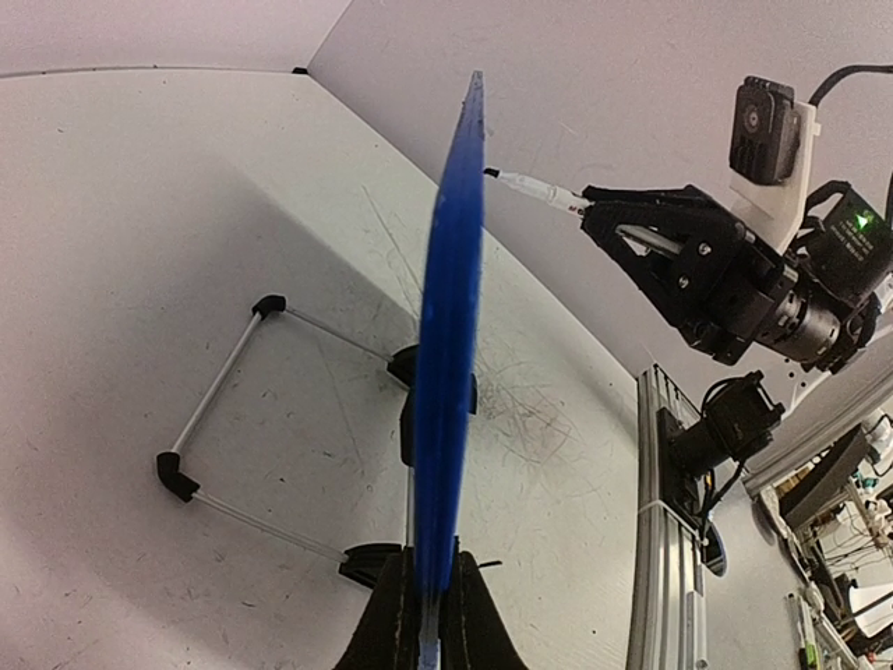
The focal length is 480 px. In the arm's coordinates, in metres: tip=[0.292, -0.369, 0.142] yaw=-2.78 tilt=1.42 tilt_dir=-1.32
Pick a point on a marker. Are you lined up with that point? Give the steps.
Marker: pixel (539, 191)
Going straight down, the gripper lands at: (246, 655)
Gap right in the picture ≈ 0.029 m
Gap up in the picture ≈ 0.169 m
Picture right, in the arm's axes = (cos(yaw), sin(yaw)) = (cos(-2.78), sin(-2.78)) = (-0.935, -0.354)
Picture up, in the arm's axes = (-sin(yaw), cos(yaw)) = (0.354, -0.935)
Move = gap right × picture right + gap up × picture up = 0.029 × (-0.935, -0.354) + 0.169 × (0.354, -0.935) = (0.033, -0.168) m
Target = tip + move = (0.292, -0.369) + (0.033, -0.168) = (0.325, -0.537) m
Length of the move = √(0.033² + (-0.168)²) = 0.171 m
Lined up (within 0.02 m)? 0.171 ≥ 0.02, so no
